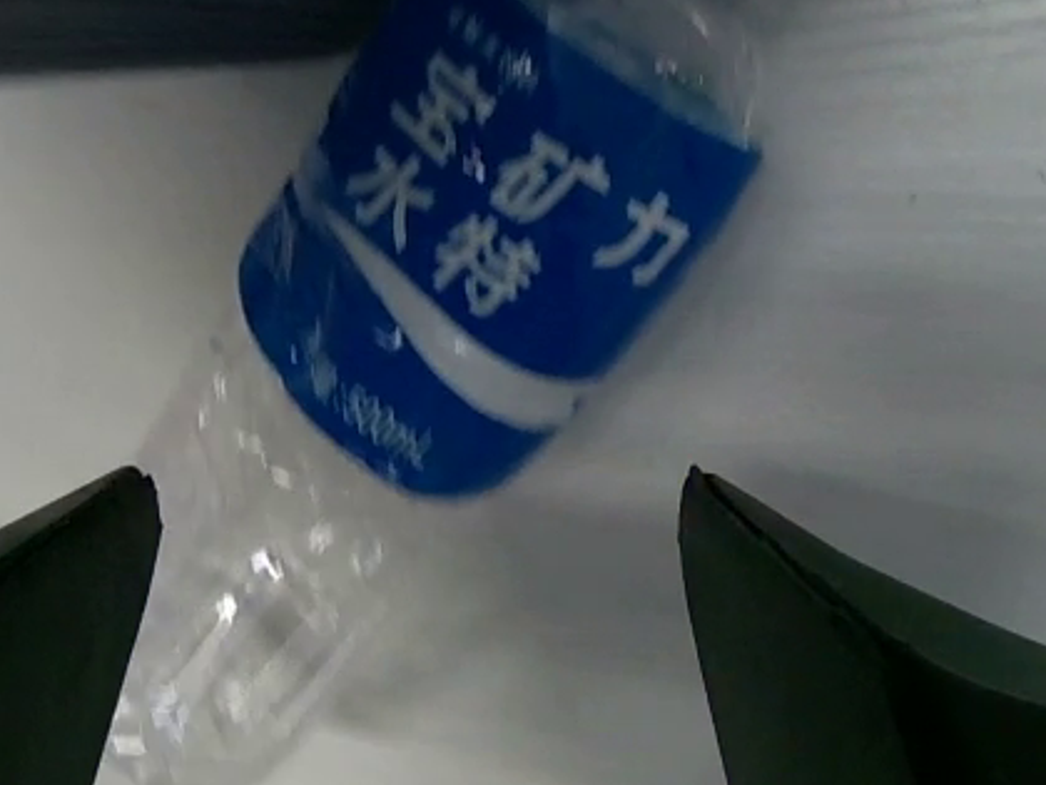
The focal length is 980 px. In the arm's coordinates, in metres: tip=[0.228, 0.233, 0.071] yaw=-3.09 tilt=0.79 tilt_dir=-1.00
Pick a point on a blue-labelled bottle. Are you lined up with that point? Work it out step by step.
Blue-labelled bottle: pixel (534, 150)
Spot straight below the gripper: (417, 497)
Gap right in the picture ~ 0.020 m
Gap up in the picture ~ 0.051 m
Picture right, in the arm's axes = (cos(yaw), sin(yaw)) = (cos(-3.09), sin(-3.09)) = (-0.999, -0.052)
Picture up, in the arm's axes = (-sin(yaw), cos(yaw)) = (0.052, -0.999)
Move = gap right * picture right + gap up * picture up = 0.020 * (-0.999, -0.052) + 0.051 * (0.052, -0.999) = (-0.017, -0.052) m
Goal = tip + move = (0.228, 0.233) + (-0.017, -0.052) = (0.211, 0.181) m
Distance to move = sqrt((-0.017)**2 + (-0.052)**2) = 0.055 m
Lined up (within 0.02 m)? 0.055 >= 0.02, so no
